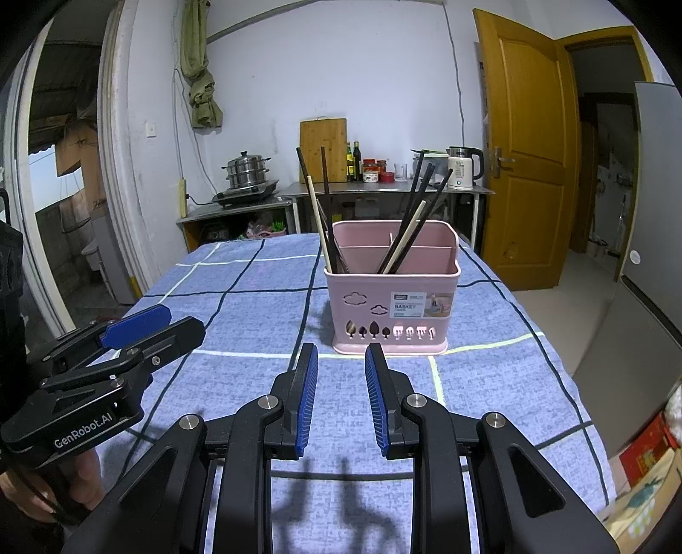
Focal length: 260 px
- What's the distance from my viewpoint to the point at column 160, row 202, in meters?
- ~1.163 m
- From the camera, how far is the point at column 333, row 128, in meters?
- ~1.453 m
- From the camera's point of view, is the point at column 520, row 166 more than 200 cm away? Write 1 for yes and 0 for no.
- 0
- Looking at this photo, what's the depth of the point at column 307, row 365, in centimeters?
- ~10.1 cm
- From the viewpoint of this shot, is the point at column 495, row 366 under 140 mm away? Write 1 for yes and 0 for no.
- 0
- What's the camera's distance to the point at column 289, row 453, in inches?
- ~2.5 in
